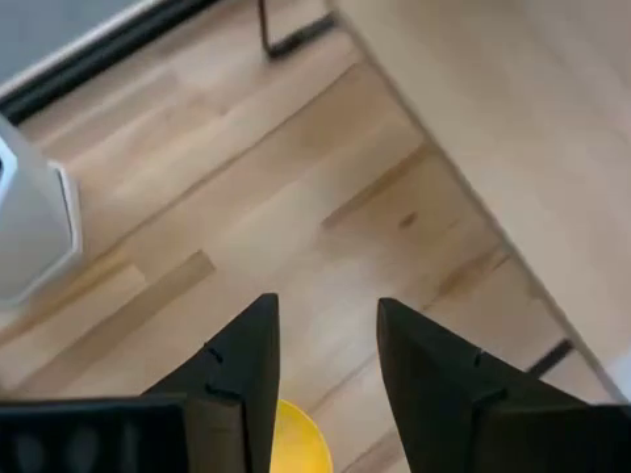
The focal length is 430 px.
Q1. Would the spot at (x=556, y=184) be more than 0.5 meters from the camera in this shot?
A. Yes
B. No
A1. B

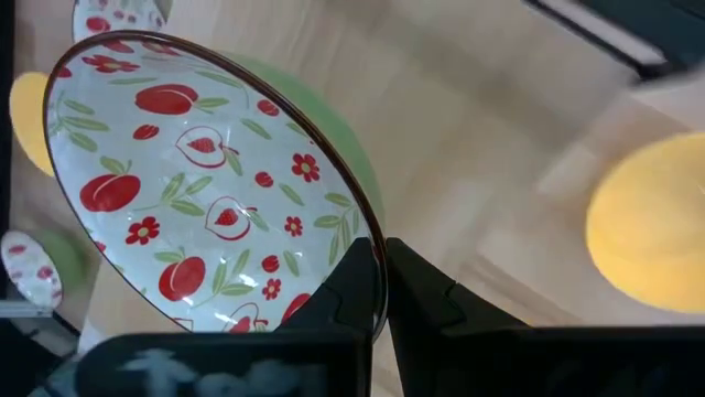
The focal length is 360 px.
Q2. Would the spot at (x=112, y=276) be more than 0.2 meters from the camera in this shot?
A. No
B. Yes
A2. B

